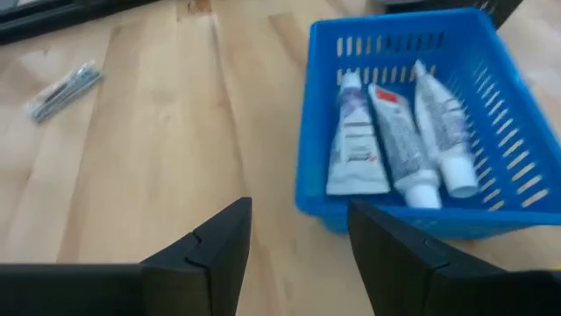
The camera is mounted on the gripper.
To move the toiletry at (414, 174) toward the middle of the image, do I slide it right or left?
left
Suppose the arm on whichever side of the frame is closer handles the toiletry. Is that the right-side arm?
yes
